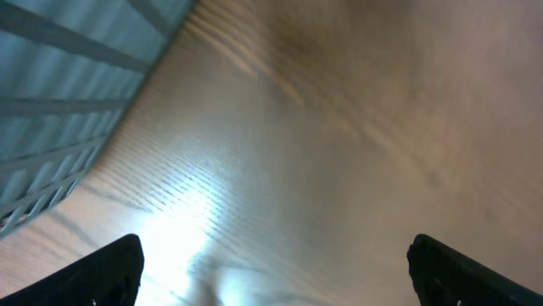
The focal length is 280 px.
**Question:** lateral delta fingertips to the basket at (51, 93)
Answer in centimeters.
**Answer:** 11.0 cm to the left

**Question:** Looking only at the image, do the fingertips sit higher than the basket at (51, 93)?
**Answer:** no

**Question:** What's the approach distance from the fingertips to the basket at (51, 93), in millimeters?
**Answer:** 65 mm

